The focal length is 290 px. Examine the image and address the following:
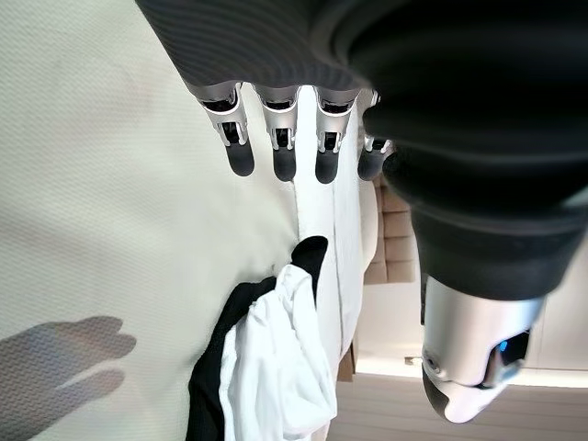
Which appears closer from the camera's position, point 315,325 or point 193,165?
point 193,165

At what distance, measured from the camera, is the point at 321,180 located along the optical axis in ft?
0.561

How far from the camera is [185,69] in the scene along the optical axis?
0.085 m

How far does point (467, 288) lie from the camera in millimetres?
64

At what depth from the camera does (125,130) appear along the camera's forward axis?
227 mm

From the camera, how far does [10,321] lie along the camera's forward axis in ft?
0.623

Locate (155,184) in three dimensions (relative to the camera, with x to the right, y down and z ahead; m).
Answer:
(-0.127, -0.046, 0.251)

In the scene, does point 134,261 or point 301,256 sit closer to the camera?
point 134,261

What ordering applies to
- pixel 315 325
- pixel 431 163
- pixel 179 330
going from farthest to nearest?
pixel 315 325 > pixel 179 330 > pixel 431 163

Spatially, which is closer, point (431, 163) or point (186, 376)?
point (431, 163)

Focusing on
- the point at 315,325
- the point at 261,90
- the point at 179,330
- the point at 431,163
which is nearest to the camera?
the point at 431,163

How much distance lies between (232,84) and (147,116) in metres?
0.184

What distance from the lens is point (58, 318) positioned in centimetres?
20.6

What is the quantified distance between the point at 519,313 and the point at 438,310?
17 mm

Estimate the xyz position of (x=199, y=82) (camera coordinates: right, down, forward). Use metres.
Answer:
(-0.032, -0.049, 0.091)

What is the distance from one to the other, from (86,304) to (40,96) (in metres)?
0.147

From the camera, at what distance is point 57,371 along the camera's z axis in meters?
0.210

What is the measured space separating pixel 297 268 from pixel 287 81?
1.414ft

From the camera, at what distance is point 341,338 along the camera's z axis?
1.060 meters

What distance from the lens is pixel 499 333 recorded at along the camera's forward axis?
0.224ft

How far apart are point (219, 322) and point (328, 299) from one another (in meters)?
0.579

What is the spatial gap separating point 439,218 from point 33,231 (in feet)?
0.804

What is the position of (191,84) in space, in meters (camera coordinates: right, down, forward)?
(-0.036, -0.050, 0.095)
